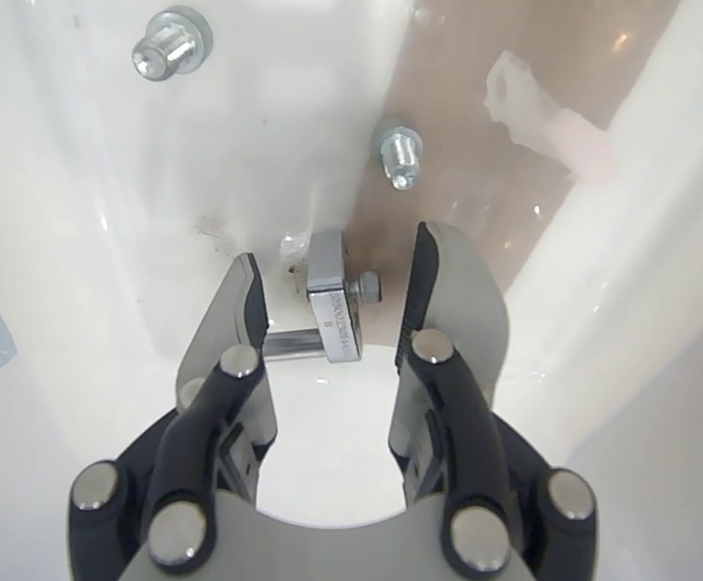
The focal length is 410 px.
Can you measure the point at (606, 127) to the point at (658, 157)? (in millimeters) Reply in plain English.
The straight-line distance between the point at (606, 127) and the point at (658, 157) is 22 millimeters.

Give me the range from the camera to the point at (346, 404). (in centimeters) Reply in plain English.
The distance from the camera to the point at (346, 404) is 19.9 centimeters.

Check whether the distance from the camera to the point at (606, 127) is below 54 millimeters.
no

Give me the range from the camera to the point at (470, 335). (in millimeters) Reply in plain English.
The distance between the lens and the point at (470, 335) is 96 millimeters.

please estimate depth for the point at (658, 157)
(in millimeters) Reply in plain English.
The range from the camera to the point at (658, 157) is 118 millimeters.

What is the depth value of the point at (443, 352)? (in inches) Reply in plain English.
Looking through the camera, the point at (443, 352) is about 3.4 inches away.

